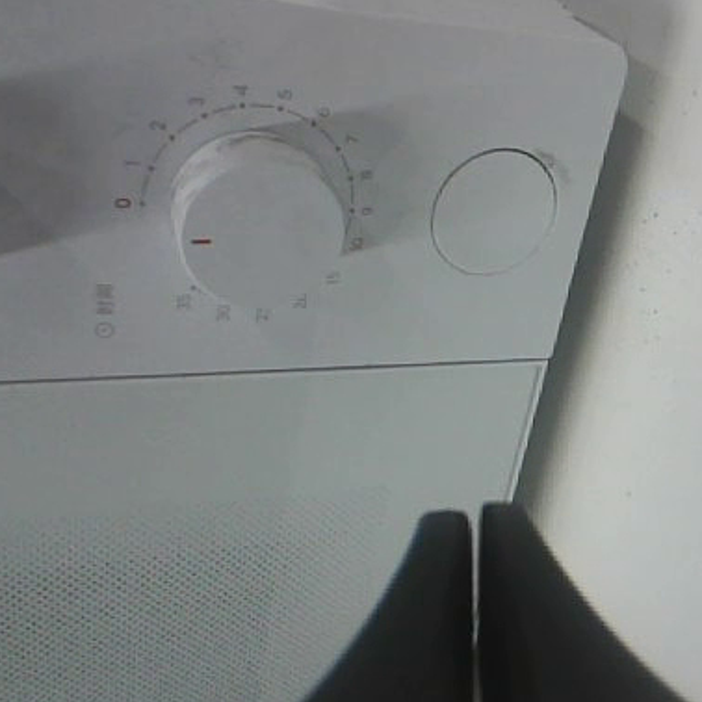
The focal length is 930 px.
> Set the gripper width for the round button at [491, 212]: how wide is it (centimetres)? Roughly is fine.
about 3 centimetres
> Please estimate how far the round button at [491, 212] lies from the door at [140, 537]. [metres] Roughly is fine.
about 0.12 metres
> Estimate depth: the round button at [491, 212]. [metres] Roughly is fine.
about 0.24 metres
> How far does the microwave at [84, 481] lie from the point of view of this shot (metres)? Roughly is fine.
about 0.23 metres
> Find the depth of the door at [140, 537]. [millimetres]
about 242 millimetres
